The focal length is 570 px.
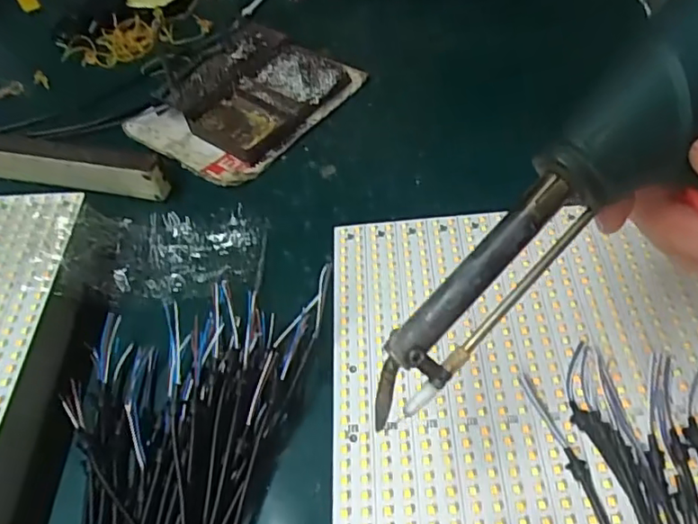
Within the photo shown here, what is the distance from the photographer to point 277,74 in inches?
16.97

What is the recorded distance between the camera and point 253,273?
32.8cm

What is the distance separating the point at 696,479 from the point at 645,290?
95mm

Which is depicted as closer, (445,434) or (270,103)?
(445,434)

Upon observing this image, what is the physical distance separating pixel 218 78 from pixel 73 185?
125mm

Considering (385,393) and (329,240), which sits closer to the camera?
(385,393)

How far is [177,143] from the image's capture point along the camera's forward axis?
406 millimetres

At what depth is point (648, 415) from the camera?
250mm

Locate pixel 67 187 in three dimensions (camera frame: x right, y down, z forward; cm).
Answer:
(-18.9, -5.0, 38.4)

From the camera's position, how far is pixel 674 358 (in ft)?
0.87

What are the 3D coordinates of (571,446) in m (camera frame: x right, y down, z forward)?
(0.096, 0.079, 0.248)

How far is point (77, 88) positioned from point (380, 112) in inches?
9.52

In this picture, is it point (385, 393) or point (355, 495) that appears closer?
point (385, 393)

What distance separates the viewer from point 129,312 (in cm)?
31.5

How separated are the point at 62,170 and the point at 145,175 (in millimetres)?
60

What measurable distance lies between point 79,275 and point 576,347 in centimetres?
25.6

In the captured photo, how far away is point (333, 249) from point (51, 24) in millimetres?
357

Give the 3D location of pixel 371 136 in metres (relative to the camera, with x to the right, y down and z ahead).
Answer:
(0.016, -0.087, 0.399)

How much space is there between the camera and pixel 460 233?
326 millimetres

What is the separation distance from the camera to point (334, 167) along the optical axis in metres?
0.38

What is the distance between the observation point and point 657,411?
24.9cm

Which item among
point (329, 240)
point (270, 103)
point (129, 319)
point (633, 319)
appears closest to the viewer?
point (633, 319)

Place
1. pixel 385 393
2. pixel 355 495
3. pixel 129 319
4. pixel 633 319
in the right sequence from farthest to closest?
pixel 129 319, pixel 633 319, pixel 355 495, pixel 385 393
